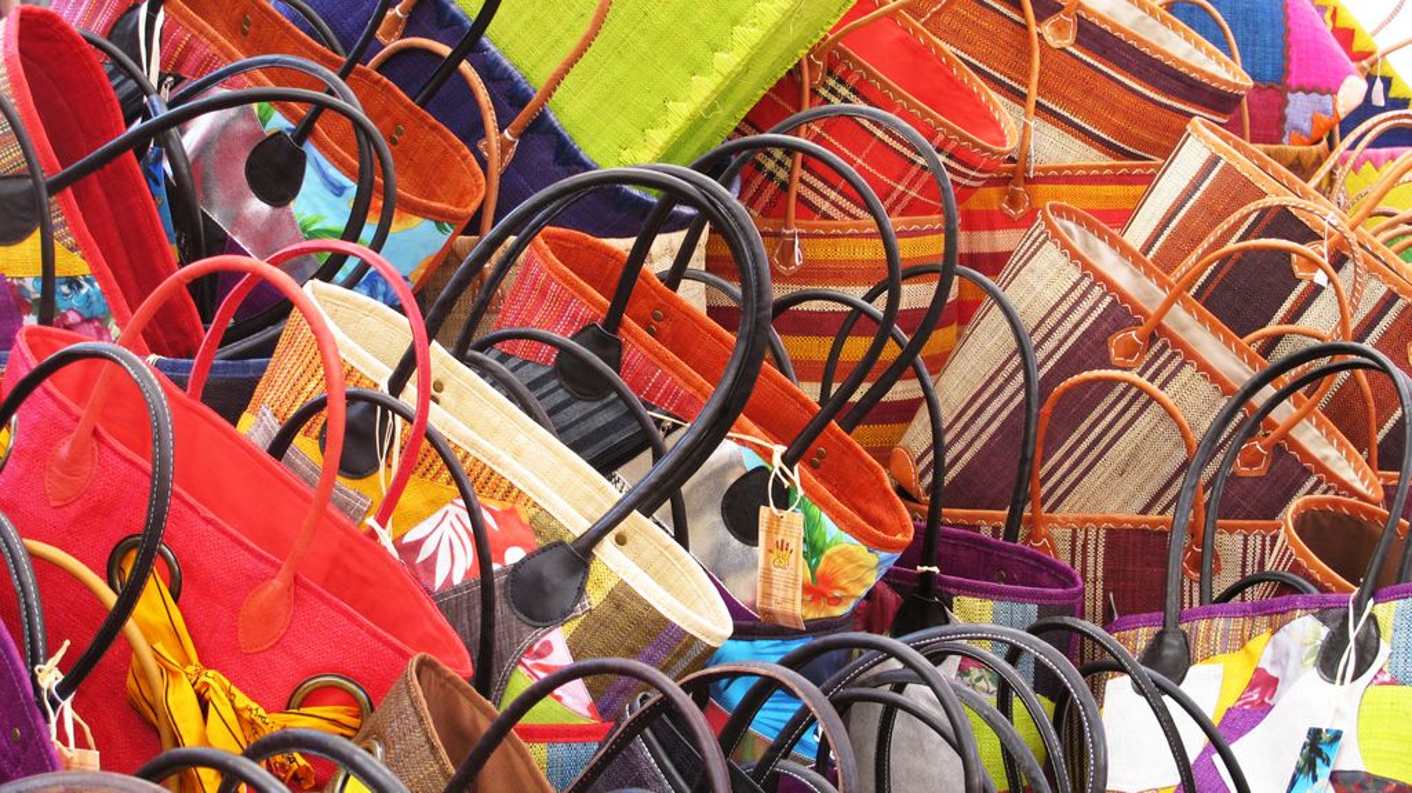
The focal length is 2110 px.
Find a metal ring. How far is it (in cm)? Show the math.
Pixel: (337, 686)
Opposite edges: (295, 688), (371, 697)
Size in the image = √((371 − 295)² + (697 − 688)²) = 77 px
True size ≈ 4.6 cm
Depth = focal length × true size / size in the image = 2110 × 4.6 / 77 = 126.1 cm
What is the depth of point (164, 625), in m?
1.25
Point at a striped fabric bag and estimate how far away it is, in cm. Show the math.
Pixel: (1109, 421)
Opposite edges: (982, 310), (1274, 539)
Size in the image = √((1274 − 982)² + (539 − 310)²) = 371 px
True size ≈ 34.0 cm
Depth = focal length × true size / size in the image = 2110 × 34.0 / 371 = 193.4 cm
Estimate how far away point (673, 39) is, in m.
1.93
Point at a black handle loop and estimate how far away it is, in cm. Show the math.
Pixel: (710, 426)
Opposite edges: (557, 621), (681, 168)
Size in the image = √((681 − 557)² + (621 − 168)²) = 470 px
True size ≈ 30.7 cm
Depth = focal length × true size / size in the image = 2110 × 30.7 / 470 = 137.8 cm
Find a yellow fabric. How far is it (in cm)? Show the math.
Pixel: (215, 699)
Opposite edges: (133, 618), (313, 779)
Size in the image = √((313 − 133)² + (779 − 618)²) = 241 px
True size ≈ 14.1 cm
Depth = focal length × true size / size in the image = 2110 × 14.1 / 241 = 123.4 cm
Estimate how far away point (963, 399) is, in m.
2.01
